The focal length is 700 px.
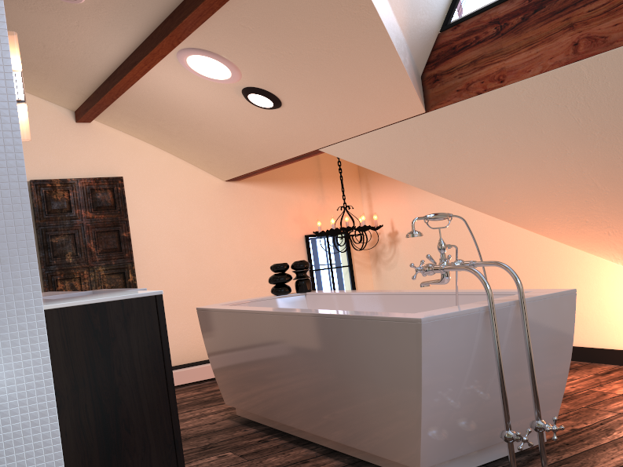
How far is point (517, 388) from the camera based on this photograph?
2638 millimetres

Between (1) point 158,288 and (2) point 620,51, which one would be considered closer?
(2) point 620,51

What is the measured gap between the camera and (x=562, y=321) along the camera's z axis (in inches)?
106

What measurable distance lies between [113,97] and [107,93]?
4.7 inches

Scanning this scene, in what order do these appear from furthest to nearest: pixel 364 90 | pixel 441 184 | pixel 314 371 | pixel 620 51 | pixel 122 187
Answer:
pixel 122 187 → pixel 441 184 → pixel 364 90 → pixel 314 371 → pixel 620 51

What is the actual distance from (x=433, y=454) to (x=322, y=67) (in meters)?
1.94

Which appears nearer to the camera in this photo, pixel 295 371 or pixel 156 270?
pixel 295 371

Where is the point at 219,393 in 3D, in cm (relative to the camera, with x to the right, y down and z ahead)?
(-63, 111, 481)

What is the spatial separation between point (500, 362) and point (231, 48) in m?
2.10

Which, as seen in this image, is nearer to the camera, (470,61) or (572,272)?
(470,61)

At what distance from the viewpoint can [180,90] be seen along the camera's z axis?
4.29 m

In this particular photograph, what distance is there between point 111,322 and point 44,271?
318 centimetres

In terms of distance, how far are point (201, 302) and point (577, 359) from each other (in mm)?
2851

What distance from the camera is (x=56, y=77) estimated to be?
15.2 feet

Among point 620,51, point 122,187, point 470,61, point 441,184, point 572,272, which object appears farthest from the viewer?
point 122,187

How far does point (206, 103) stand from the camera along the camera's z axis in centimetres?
437

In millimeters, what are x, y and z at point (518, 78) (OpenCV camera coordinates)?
(902, -676, 3013)

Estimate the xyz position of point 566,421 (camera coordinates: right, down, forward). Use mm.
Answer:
(1181, 875, 3170)

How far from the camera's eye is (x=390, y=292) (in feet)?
11.9

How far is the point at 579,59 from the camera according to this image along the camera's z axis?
108 inches

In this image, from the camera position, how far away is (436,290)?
3.38m

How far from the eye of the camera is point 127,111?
491cm

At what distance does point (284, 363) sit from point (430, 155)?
1.39 meters
